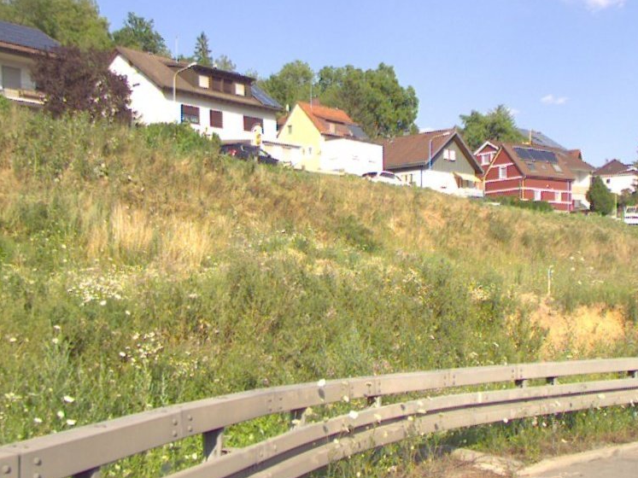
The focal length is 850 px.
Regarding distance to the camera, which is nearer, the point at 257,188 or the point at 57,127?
the point at 57,127

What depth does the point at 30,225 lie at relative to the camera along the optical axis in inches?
873

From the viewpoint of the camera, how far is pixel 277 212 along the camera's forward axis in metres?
34.5

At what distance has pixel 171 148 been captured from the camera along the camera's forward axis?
32.6 metres

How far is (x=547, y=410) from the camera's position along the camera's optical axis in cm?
924

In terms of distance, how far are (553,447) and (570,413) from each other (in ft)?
6.08

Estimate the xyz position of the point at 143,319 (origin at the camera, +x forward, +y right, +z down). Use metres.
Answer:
(9.75, -2.06, 0.91)

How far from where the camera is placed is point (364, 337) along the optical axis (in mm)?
11278

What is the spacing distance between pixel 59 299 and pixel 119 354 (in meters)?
1.19

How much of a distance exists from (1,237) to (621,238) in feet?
186

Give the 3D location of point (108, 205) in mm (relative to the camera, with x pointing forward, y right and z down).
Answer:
(24733, -6181, -943)

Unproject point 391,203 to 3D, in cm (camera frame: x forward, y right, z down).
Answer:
(4432, 367, -172)

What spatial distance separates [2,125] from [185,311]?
756 inches

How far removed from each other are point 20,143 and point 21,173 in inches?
52.5

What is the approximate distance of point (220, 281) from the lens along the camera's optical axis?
12058mm

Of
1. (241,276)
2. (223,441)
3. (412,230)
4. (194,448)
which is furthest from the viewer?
(412,230)

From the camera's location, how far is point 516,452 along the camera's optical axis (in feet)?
28.1

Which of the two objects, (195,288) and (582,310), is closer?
(195,288)

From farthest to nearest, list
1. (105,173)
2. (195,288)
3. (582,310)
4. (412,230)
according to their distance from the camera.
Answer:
(412,230) > (105,173) > (582,310) > (195,288)

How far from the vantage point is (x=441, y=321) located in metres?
14.5

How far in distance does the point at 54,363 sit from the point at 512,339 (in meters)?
9.48

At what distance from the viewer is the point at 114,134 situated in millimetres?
30438
